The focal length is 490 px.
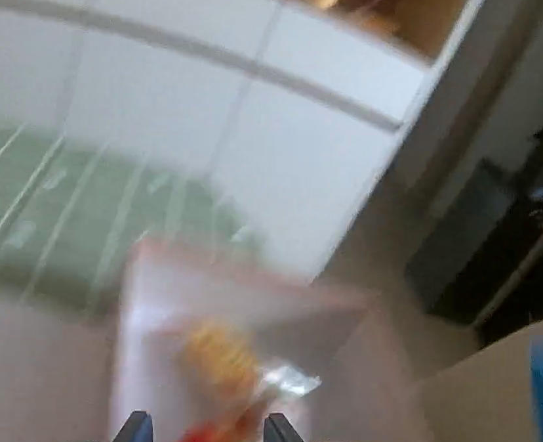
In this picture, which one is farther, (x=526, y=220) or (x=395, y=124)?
(x=526, y=220)

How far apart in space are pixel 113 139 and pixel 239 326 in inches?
37.70

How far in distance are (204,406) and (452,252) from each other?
6.445ft

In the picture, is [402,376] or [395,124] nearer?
[402,376]

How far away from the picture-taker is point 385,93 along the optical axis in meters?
1.215

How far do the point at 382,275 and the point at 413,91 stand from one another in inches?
45.43

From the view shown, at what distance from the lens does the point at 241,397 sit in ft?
0.957

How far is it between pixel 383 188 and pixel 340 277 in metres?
1.206

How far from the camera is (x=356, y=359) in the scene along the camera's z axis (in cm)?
37.8

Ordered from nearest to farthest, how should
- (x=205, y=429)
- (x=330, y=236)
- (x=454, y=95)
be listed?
(x=205, y=429) < (x=330, y=236) < (x=454, y=95)

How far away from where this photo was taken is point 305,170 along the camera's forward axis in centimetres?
132.0

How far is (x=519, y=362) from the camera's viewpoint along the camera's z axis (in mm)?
607

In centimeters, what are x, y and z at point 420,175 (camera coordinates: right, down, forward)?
(93.8, -30.9, 299.3)

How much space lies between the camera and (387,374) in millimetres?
333

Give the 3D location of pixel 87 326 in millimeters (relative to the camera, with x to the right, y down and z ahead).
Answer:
(-129, 72, 322)

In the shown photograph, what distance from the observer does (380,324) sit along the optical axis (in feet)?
1.194

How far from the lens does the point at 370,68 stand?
1.179 metres
